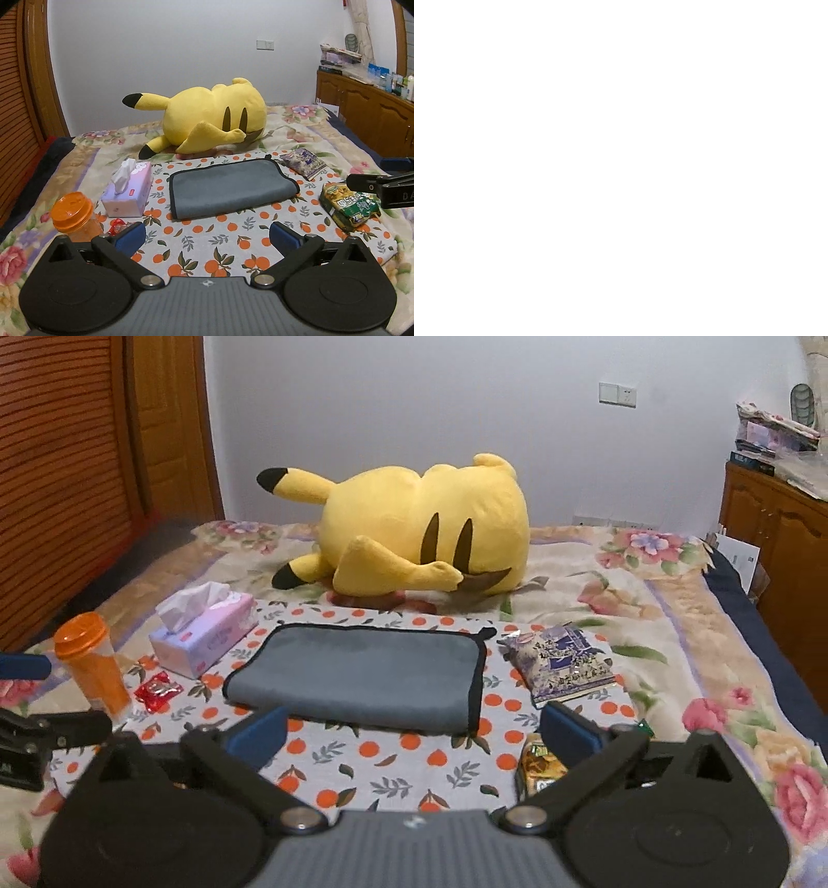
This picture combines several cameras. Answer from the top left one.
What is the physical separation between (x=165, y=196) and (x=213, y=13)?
61.61 inches

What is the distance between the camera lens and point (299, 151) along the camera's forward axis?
0.54 metres

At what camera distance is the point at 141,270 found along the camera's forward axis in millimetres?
65

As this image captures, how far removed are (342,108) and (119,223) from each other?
1.78 m

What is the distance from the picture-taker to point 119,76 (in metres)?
1.34

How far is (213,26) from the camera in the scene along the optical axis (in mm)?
1216

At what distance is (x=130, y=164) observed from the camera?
0.45 meters

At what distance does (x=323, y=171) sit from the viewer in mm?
504

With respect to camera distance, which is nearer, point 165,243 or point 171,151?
point 165,243

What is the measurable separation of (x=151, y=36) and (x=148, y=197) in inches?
56.94

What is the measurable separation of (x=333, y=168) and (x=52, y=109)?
2004 millimetres

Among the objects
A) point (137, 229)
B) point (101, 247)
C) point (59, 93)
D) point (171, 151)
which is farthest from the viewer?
point (59, 93)

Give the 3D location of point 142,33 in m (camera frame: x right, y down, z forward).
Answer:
(-0.540, -1.182, 1.168)

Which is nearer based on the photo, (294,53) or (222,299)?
(222,299)

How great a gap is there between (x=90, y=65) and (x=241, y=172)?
5.373ft

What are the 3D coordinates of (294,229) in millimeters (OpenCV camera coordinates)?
(172, 101, 353)

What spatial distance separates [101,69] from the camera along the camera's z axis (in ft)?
4.16

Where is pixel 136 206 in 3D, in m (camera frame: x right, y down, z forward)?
(-0.154, 0.059, 0.389)

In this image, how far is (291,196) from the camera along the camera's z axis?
16.53 inches

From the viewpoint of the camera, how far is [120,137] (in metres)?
0.83

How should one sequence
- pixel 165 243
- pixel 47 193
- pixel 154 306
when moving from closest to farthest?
pixel 154 306
pixel 165 243
pixel 47 193

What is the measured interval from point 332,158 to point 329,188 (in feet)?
0.90
